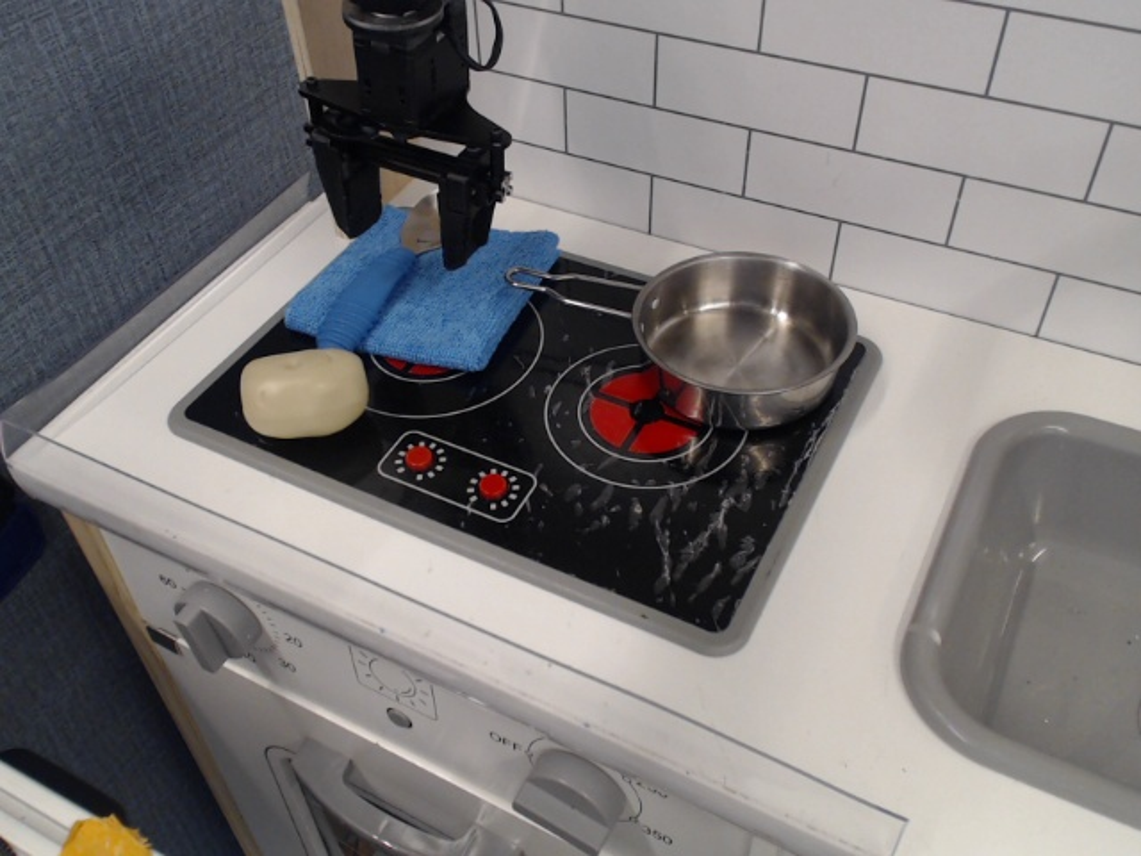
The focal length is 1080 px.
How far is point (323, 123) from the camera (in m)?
0.479
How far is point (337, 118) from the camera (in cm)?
47.7
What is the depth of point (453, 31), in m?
0.450
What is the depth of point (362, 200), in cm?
50.6
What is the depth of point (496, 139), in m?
0.446
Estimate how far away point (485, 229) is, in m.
0.494
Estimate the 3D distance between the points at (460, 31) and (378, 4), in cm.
4.6
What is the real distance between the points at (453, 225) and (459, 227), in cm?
0.3
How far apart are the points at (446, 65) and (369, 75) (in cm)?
3.3
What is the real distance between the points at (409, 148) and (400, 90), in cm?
3.7
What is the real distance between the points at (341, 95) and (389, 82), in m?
0.039
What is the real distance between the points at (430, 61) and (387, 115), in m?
0.029
